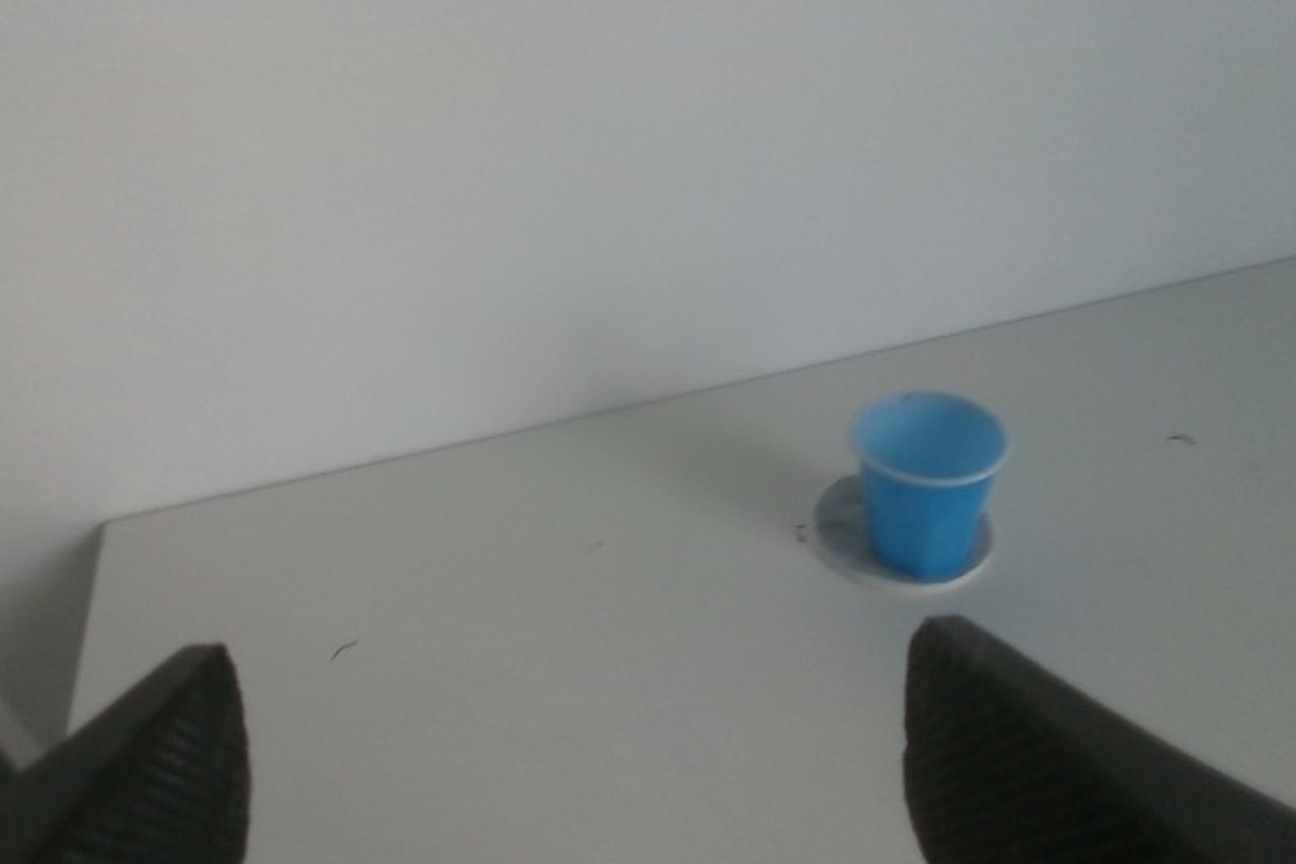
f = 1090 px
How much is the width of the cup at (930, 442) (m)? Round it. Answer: 0.06
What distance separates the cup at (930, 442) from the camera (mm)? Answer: 542
